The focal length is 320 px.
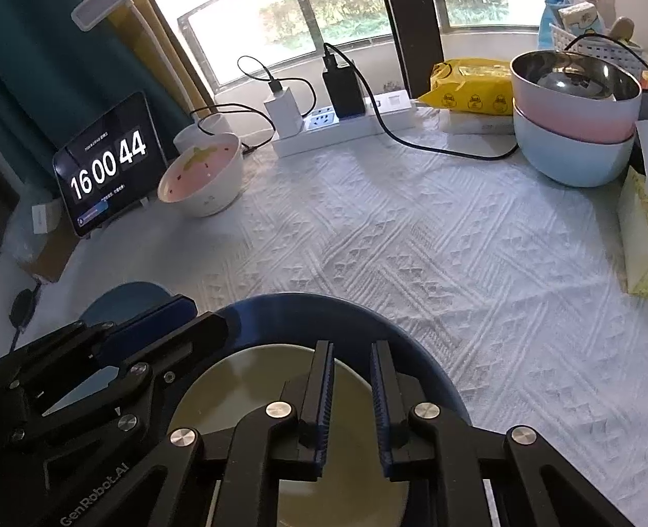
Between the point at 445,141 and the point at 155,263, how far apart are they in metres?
0.38

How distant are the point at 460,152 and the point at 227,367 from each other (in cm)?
29.8

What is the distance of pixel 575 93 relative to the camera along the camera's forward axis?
0.18 m

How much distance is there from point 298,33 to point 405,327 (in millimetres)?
2012

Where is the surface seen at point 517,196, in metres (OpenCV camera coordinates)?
(0.170, -0.060, 0.237)

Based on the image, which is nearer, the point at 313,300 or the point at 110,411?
the point at 110,411

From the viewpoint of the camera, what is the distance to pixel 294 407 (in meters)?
0.08

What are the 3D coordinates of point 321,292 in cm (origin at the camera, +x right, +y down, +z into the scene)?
(-0.2, 2.3, 25.1)

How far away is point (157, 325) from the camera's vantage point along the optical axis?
0.14 meters

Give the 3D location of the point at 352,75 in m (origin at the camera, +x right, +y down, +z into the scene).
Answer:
(0.029, -0.226, 0.332)

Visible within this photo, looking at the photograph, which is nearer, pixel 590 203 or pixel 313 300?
pixel 313 300

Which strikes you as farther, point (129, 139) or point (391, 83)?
point (391, 83)

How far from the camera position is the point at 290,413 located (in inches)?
3.09

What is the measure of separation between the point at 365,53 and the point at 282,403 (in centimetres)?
196.6

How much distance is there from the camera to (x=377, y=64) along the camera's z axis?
5.173 ft

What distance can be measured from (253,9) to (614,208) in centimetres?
208.0

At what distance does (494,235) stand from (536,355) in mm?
104

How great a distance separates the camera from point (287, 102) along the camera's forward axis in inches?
14.24

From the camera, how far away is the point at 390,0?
35.4 centimetres

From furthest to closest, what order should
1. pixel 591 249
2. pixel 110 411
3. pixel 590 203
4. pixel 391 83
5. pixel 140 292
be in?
pixel 391 83 → pixel 140 292 → pixel 590 203 → pixel 591 249 → pixel 110 411

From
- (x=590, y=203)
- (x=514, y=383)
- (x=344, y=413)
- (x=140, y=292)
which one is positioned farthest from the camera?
(x=140, y=292)

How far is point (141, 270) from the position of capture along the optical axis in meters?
0.36

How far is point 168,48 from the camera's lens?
0.36 m
